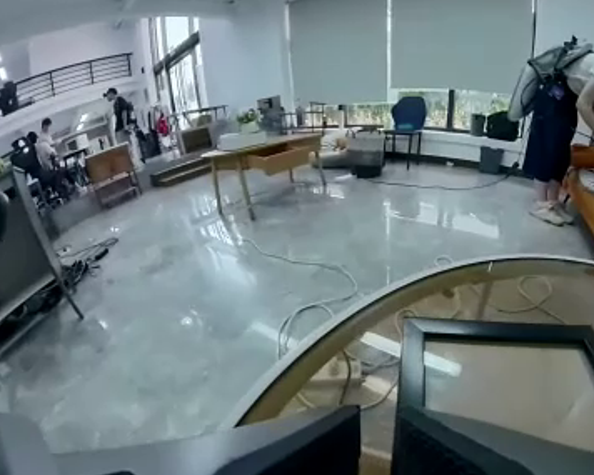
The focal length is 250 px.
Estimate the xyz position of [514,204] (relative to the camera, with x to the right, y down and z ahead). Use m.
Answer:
(1.569, -0.324, 1.440)

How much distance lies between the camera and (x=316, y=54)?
3.592 m

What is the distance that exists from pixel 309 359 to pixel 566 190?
2.418 m

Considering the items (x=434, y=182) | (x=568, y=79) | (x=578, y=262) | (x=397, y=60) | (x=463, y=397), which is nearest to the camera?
(x=463, y=397)

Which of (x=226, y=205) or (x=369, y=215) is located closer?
(x=369, y=215)

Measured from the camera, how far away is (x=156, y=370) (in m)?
0.764

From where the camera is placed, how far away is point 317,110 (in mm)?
3976

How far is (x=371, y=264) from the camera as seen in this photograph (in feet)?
3.426

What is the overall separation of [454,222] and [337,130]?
2682mm

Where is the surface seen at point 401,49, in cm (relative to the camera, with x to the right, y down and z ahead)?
(111.1, -244.4, 274.1)

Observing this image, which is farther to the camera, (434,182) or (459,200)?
(434,182)

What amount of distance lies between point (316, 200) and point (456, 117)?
7.381ft

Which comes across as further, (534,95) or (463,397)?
(534,95)

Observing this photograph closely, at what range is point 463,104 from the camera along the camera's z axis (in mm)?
2520

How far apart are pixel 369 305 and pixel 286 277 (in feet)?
2.939

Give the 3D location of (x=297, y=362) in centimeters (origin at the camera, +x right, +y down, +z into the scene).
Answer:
(-0.3, 8.5, 16.4)

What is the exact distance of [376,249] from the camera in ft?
3.771

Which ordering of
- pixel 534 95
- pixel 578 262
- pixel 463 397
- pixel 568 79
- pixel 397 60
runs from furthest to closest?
pixel 397 60 → pixel 534 95 → pixel 568 79 → pixel 578 262 → pixel 463 397

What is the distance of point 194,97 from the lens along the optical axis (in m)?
5.791

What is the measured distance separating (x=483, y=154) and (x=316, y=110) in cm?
263.5

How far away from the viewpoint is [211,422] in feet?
1.851

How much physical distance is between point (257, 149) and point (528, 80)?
1799mm

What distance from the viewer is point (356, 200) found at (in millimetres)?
1810
